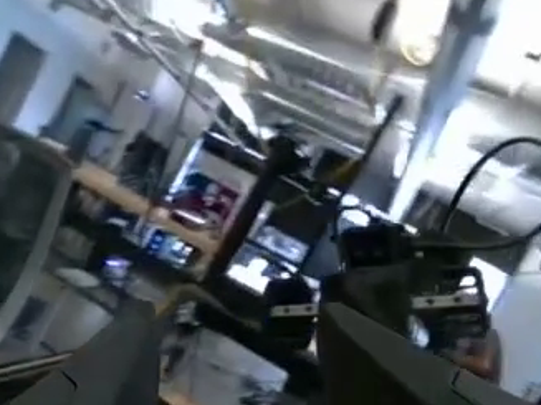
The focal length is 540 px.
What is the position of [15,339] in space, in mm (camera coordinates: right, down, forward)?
(-924, 497, 1817)

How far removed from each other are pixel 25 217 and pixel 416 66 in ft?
12.299

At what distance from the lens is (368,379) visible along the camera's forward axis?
84mm

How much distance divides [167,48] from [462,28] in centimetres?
309.2

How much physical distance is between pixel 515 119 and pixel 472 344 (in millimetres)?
4466

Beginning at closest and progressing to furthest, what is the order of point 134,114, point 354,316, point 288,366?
point 354,316 < point 288,366 < point 134,114

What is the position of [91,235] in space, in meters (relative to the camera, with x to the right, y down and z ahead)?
(-1.143, 0.209, 3.306)

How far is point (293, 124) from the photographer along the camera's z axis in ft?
17.489

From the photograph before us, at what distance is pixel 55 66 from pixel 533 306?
4.530m

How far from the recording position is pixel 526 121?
4.478 m

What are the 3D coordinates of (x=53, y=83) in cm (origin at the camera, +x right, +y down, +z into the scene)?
(-189.6, -104.4, 454.0)

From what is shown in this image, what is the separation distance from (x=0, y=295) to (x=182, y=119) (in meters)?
3.461

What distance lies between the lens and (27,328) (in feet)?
6.053

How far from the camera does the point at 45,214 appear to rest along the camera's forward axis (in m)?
1.844

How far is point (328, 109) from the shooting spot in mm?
5266

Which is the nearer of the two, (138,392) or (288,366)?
(138,392)

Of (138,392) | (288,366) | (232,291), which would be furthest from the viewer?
(232,291)

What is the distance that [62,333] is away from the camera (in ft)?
10.033

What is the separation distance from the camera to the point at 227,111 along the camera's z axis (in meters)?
5.174

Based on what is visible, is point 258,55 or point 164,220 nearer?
point 164,220

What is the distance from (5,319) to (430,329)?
5.361 ft

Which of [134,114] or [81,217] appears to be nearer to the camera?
[81,217]

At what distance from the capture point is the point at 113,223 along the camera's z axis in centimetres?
329.5
